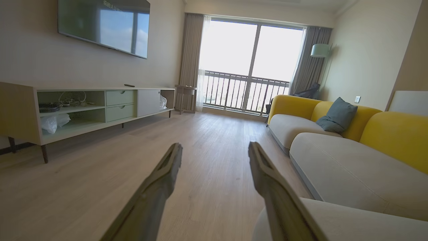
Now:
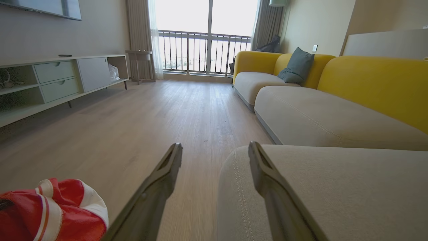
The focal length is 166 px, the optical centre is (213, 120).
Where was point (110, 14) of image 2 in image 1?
[168, 55]
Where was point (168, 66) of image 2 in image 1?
[208, 101]
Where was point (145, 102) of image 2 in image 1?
[184, 131]
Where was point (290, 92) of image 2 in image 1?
[330, 143]
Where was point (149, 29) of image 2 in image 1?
[197, 69]
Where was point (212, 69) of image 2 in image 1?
[248, 108]
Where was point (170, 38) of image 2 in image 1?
[213, 78]
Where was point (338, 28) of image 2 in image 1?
[384, 82]
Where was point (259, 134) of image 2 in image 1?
[293, 180]
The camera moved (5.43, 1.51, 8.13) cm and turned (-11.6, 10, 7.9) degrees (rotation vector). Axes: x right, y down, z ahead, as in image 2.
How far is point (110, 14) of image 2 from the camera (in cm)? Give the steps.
Match in image 1: (168, 55)
Lens distortion: small
Corrected for the turn = (168, 55) rotated by (11.6, -10, -7.9) degrees = (115, 16)
Parallax in x = 115 − 110 = 5 px, too small to triangulate
Depth by eye ≈ 236.3 cm
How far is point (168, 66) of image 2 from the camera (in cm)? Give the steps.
Match in image 1: (208, 101)
Lens distortion: small
Corrected for the turn = (208, 101) rotated by (11.6, -10, -7.9) degrees = (172, 68)
Parallax in x = 172 − 168 = 4 px, too small to triangulate
Depth by eye ≈ 345.8 cm
